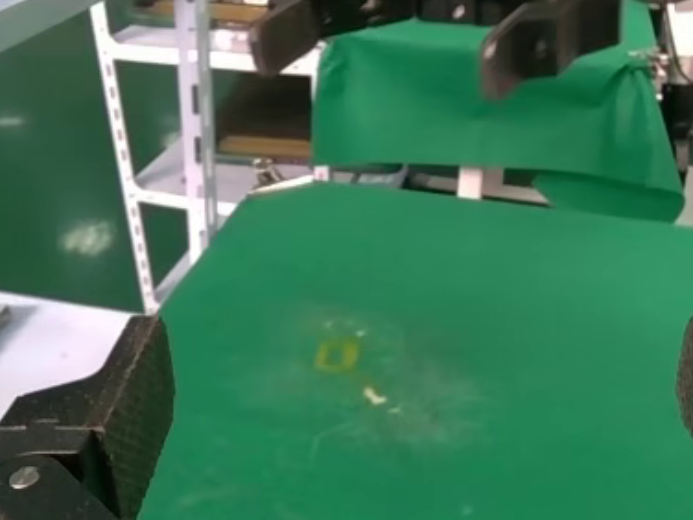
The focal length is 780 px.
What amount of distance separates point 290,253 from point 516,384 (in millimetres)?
264

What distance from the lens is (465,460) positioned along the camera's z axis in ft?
1.841

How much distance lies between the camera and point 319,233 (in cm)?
80.8

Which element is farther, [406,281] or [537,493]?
[406,281]

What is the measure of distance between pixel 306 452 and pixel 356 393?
0.073m

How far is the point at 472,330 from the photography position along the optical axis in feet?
2.237

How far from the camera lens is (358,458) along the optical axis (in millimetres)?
558

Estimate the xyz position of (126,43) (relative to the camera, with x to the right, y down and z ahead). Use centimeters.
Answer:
(-44.2, -43.5, 160.5)

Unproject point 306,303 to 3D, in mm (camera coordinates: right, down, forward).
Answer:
(-35, 40, 708)

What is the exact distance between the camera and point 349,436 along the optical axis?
1.887 ft

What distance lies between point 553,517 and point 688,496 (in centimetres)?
9.7

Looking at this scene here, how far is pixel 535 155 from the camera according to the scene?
1679 mm

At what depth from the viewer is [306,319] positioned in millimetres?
688

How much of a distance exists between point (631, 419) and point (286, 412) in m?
0.262

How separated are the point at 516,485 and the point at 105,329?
43.9cm

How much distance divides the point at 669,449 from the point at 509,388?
0.123 metres

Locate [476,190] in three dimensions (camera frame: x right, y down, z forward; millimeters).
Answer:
(289, -152, 1738)

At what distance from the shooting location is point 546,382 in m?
0.630

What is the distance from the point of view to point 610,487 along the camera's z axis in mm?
545
